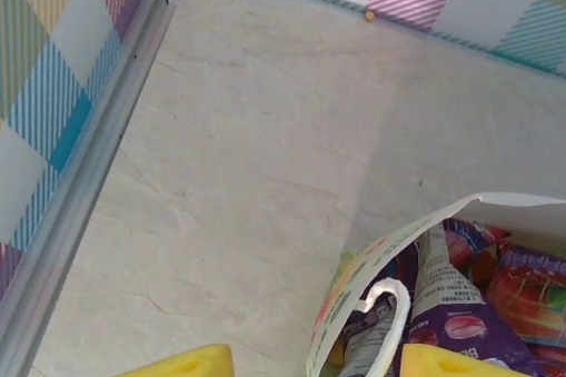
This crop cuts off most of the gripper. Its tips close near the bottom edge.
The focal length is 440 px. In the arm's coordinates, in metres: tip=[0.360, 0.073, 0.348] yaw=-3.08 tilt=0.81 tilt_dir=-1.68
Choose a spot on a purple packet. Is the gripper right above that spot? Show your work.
Purple packet: at (452, 318)
Spot straight below the gripper: (253, 362)
Error right in the picture ≈ 0.083 m
Error up in the picture ≈ 0.019 m
Picture right, in the arm's axes = (cos(yaw), sin(yaw)) = (cos(-3.08), sin(-3.08)) = (-0.998, -0.062)
Picture up, in the arm's axes = (-sin(yaw), cos(yaw)) = (0.062, -0.998)
Move = error right × picture right + error up × picture up = 0.083 × (-0.998, -0.062) + 0.019 × (0.062, -0.998) = (-0.082, -0.024) m
Goal = tip + move = (0.360, 0.073) + (-0.082, -0.024) = (0.278, 0.049) m
Length of the move = √((-0.082)² + (-0.024)²) = 0.085 m
Lined up (within 0.02 m)? 0.085 ≥ 0.02, so no
